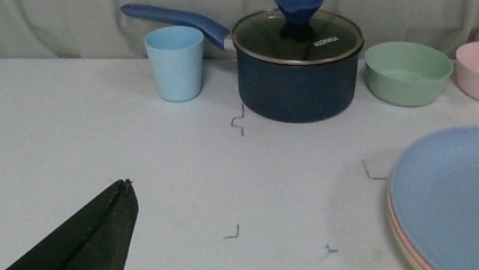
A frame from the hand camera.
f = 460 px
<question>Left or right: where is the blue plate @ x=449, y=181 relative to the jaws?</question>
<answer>right</answer>
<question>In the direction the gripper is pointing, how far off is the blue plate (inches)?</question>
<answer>11</answer>
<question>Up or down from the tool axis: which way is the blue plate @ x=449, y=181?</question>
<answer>down</answer>
